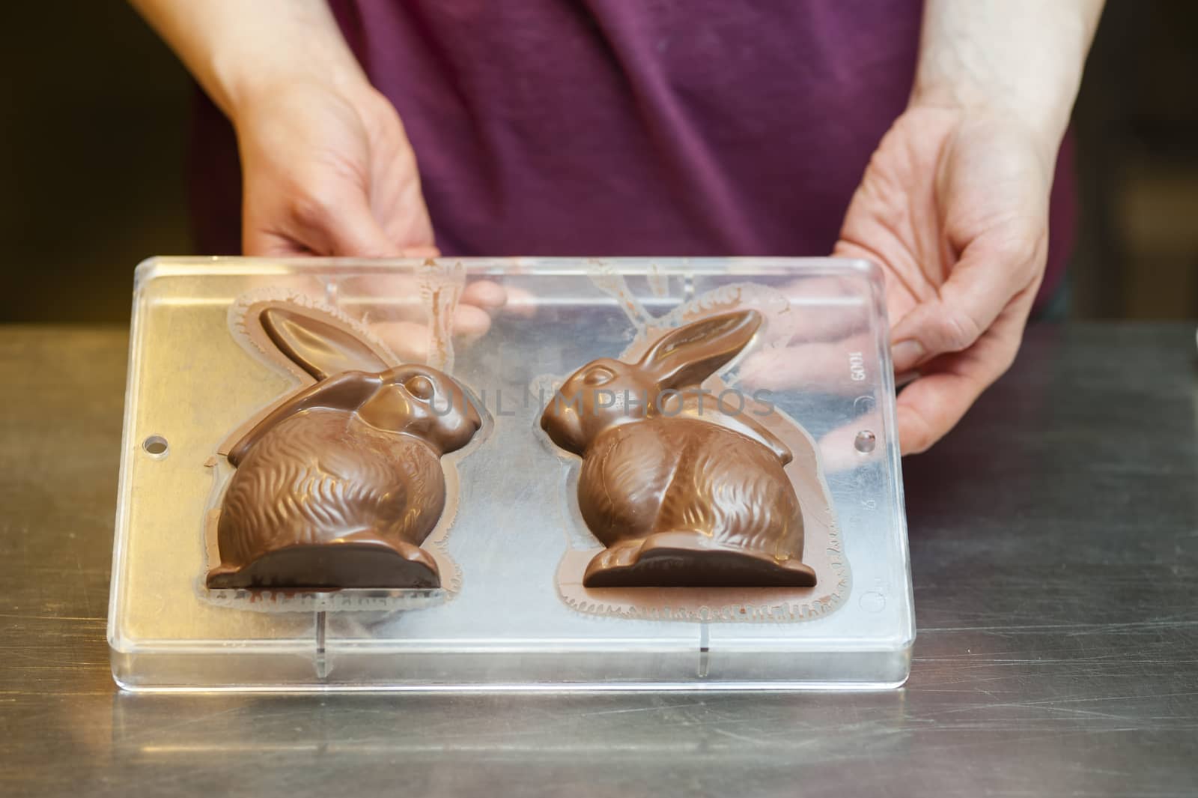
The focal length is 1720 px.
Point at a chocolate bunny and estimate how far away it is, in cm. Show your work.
Pixel: (339, 469)
Edge pixels: (291, 586), (385, 363)
Apparent span = sqrt((385 - 291)^2 + (586 - 363)^2) = 242 px
Actual span ≈ 8.6 cm
Depth = focal length * actual span / apparent span = 1720 * 8.6 / 242 = 61.1 cm
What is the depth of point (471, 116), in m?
0.814
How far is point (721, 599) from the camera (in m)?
0.613
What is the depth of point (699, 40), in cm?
78.5
